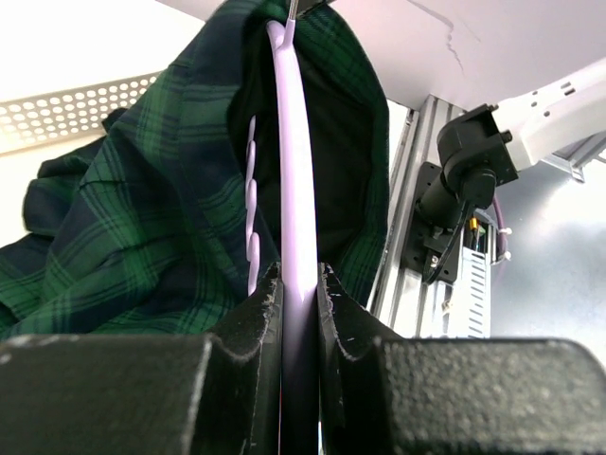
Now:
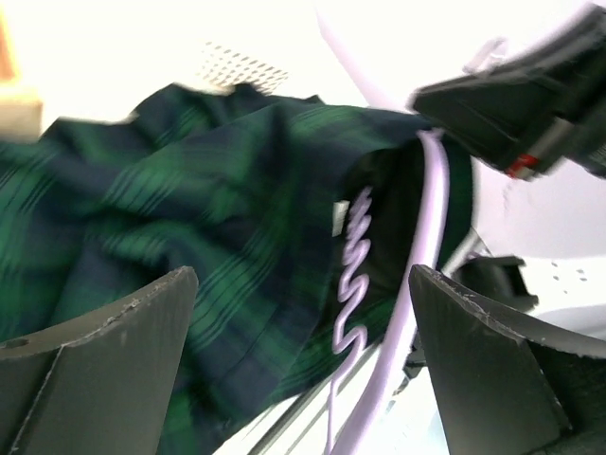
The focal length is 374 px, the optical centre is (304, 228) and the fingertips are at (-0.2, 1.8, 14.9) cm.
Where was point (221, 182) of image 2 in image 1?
[119, 256]
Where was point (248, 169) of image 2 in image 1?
[136, 223]
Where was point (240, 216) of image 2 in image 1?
[173, 264]
